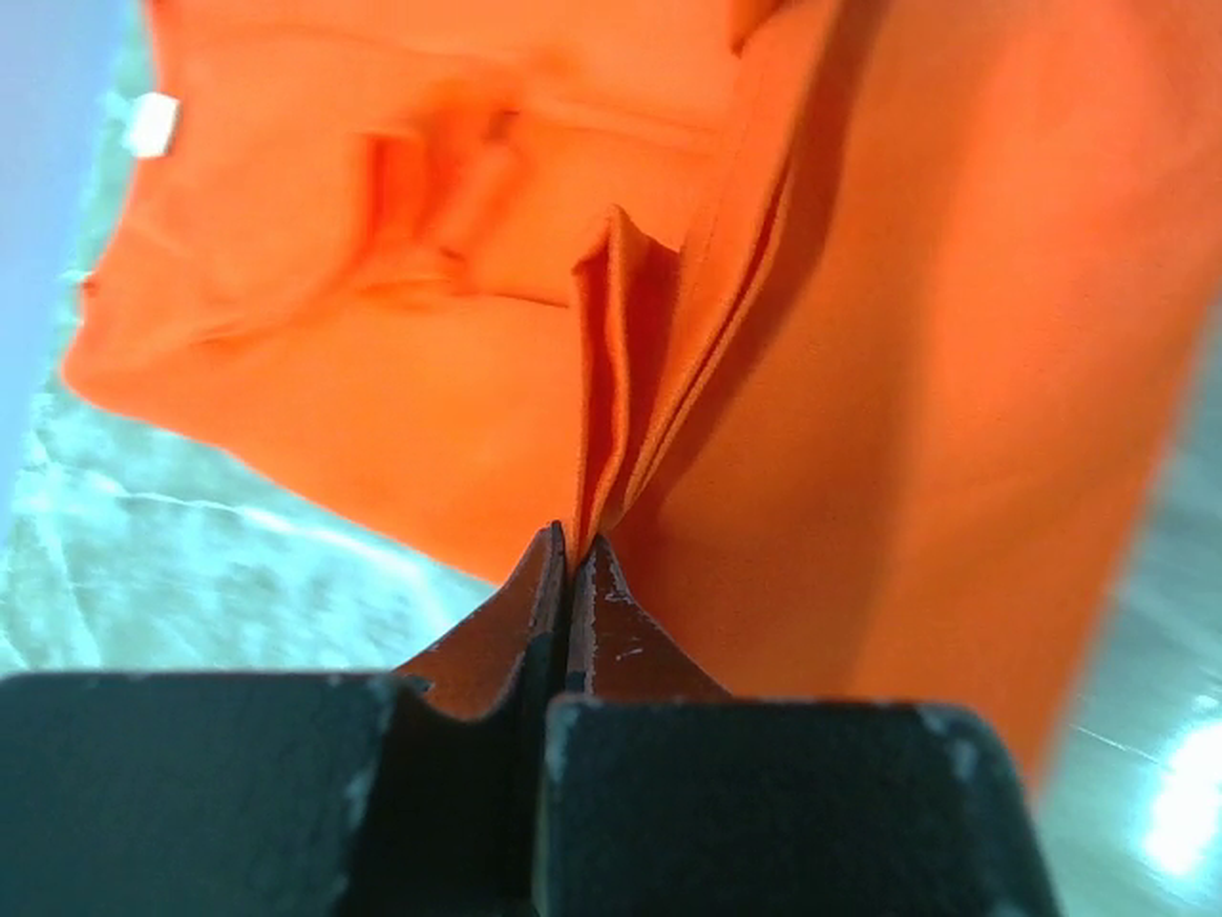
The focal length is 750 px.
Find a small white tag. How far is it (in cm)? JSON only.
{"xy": [155, 113], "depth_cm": 33.7}
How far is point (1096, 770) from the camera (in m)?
0.178
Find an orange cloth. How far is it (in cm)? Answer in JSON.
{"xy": [812, 297], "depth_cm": 19.7}
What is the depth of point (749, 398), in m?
0.196
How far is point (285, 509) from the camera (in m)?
0.301
